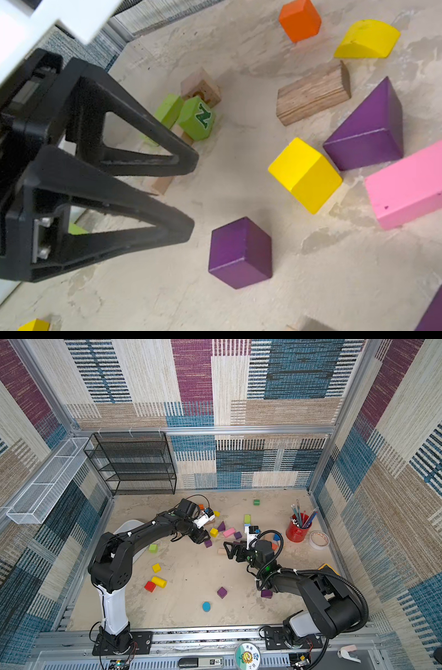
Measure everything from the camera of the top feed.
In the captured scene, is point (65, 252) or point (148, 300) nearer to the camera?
point (65, 252)

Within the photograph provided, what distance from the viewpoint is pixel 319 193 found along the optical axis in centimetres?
23.7

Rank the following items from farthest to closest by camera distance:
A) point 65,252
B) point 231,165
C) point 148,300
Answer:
point 231,165 > point 148,300 > point 65,252

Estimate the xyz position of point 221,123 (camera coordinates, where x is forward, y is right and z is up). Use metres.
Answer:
(0.383, 0.003, 0.040)

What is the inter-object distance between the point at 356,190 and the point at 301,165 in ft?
0.125

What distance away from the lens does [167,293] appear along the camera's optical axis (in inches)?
11.68

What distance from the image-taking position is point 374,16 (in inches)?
12.33

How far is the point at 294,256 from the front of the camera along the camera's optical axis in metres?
0.236

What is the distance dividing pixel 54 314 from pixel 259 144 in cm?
25.5

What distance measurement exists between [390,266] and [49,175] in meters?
0.169

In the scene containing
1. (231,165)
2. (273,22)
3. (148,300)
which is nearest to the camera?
(148,300)

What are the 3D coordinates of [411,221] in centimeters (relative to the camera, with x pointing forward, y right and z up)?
(19.5, 10.6, -2.9)

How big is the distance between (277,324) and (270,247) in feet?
0.159

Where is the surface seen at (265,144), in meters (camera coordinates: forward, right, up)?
(0.317, 0.039, 0.016)

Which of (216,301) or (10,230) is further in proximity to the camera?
(216,301)

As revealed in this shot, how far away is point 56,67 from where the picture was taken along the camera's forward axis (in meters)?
0.229

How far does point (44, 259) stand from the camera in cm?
19.0

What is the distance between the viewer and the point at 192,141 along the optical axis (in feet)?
1.307

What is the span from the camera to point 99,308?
345mm

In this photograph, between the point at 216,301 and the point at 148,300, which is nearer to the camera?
the point at 216,301

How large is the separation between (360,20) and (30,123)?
250mm

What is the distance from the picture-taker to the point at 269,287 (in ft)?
0.774

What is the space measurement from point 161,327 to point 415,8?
0.995 feet
